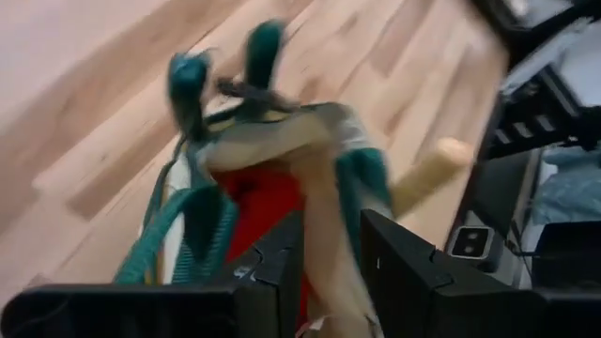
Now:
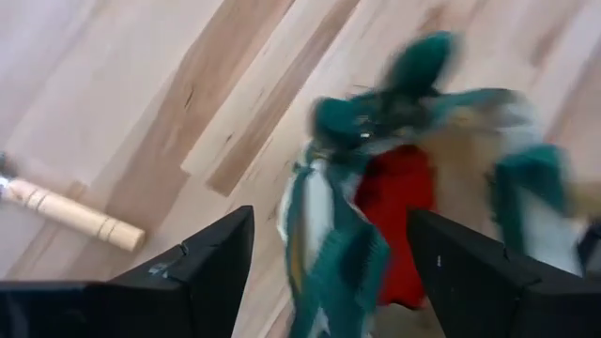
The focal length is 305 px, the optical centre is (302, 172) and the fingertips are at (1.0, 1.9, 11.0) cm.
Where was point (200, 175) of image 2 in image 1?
[60, 192]
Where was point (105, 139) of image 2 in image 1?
out of view
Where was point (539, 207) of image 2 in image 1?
[367, 195]
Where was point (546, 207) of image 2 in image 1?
[371, 194]
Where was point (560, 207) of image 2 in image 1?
[384, 197]
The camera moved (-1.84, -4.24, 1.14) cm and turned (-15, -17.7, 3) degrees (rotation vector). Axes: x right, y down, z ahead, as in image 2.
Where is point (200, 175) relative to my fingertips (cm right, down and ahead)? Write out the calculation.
Same point in image 1: (60, 192)
Lens distortion: small
With the camera's turn undone = (60, 192) rotated by (15, 17.7, -3) degrees = (184, 123)
Parallax in y = 123 - 175 = -52 px
Pixels from centre = 123 - 172 = -49 px
Depth = (focal length * move down - pixels from centre * move ahead) / parallax = (305 * (-4.24) - (-49) * 1.14) / (-52) = (-1293.2 - (-55.86)) / (-52) = -1237.34 / (-52) = 23.8 cm
Right of the camera = (x - centre x) * depth / focal length = (200 - 302) * 23.8 / 305 = -8.0 cm
Down from the camera = (y - centre y) * depth / focal length = (175 - 172) * 23.8 / 305 = 0.2 cm
From the fingertips = (right, down, depth) - fingertips = (-8.0, 0.2, 23.8) - (1.0, 1.9, 11.0) = (-9.0, -1.7, 12.8) cm
Would closing now pinch that exact spot? no
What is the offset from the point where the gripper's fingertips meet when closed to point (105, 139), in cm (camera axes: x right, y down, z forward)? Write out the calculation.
Same point in image 1: out of view, so can't triangulate
Depth: about 22.5 cm
Right of the camera: about -14.7 cm
Down from the camera: about -2.4 cm
From the fingertips = (right, down, depth) - fingertips = (-14.7, -2.4, 22.5) - (1.0, 1.9, 11.0) = (-15.7, -4.3, 11.5) cm
Would closing now pinch that exact spot? no
